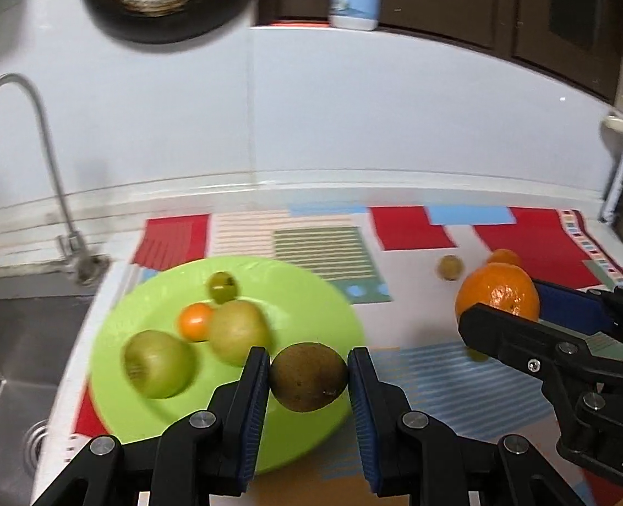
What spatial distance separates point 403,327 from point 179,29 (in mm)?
386

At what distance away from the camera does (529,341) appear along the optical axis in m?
0.10

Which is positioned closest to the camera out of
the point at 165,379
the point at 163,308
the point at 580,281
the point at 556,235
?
the point at 165,379

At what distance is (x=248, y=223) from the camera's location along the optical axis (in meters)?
0.42

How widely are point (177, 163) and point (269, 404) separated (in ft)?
1.05

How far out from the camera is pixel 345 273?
35.7 centimetres

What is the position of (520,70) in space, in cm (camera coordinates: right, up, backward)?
(30.9, 27.6, -37.8)

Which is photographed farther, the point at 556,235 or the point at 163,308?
the point at 556,235

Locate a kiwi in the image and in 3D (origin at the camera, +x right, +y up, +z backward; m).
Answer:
(308,377), at (-0.001, -0.041, -0.107)

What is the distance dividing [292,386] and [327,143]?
36.6 cm

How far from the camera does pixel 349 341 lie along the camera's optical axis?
0.26 m

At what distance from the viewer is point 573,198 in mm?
511

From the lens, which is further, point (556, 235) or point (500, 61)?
point (556, 235)

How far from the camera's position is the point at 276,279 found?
0.32 meters

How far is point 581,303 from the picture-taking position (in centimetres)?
11.9

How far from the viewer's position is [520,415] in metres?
0.21

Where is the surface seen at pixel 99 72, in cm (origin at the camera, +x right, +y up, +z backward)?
(-25.5, 22.5, -31.0)

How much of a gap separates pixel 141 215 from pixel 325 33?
0.33 metres
